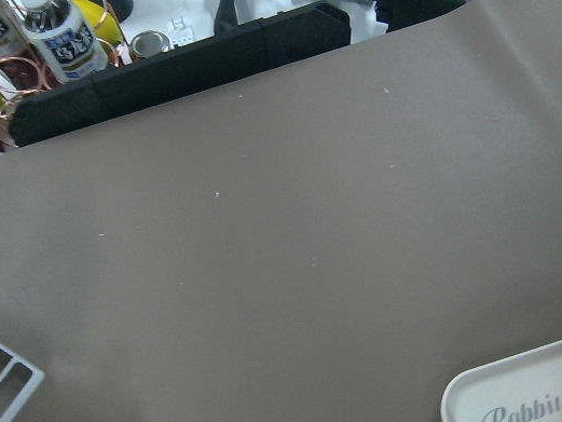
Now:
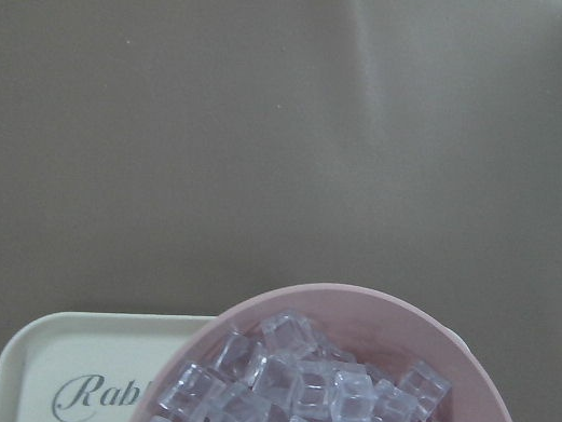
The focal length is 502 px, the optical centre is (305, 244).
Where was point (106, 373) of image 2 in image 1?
[504, 405]
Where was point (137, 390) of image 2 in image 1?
[529, 409]
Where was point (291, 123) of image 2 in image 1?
[526, 178]
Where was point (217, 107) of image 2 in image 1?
[471, 190]
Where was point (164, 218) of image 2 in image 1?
[480, 285]
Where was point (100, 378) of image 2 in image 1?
[502, 409]
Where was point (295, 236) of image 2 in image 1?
out of view
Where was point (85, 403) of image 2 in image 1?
out of view
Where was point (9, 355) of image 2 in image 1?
[445, 412]
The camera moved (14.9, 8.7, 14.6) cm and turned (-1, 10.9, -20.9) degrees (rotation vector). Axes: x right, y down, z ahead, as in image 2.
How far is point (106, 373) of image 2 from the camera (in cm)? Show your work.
Same point in image 1: (504, 405)
Lens distortion: small
Corrected for the turn = (504, 405) rotated by (1, -10.9, 20.9) degrees = (337, 429)
Parallax in x = 337 − 106 = 231 px
Pixels from centre = 337 − 305 = 32 px
Depth = (focal length × move right − pixels from centre × move ahead) / parallax = (502 × 14.9 − 32 × 14.6) / 231 = (7479.8 − 467.2) / 231 = 7012.6 / 231 = 30.4 cm
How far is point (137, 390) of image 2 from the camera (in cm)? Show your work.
Same point in image 1: (529, 409)
Lens distortion: small
Corrected for the turn = (529, 409) rotated by (1, -10.9, 20.9) degrees = (357, 440)
Parallax in x = 357 − 137 = 220 px
Pixels from centre = 357 − 305 = 52 px
Depth = (focal length × move right − pixels from centre × move ahead) / parallax = (502 × 14.9 − 52 × 14.6) / 220 = (7479.8 − 759.2) / 220 = 6720.6 / 220 = 30.5 cm
